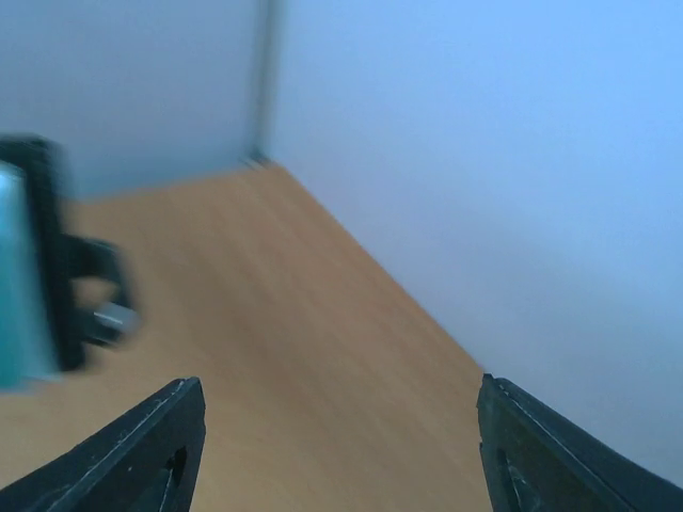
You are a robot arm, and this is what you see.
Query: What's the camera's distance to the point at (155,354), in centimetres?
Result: 55.2
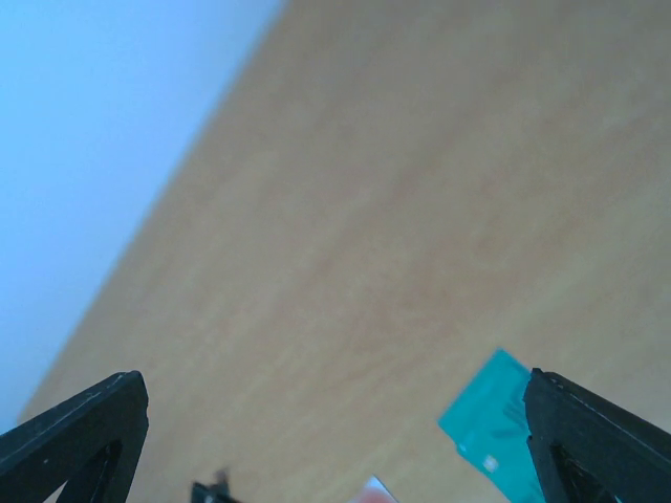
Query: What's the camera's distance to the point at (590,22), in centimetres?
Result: 30.0
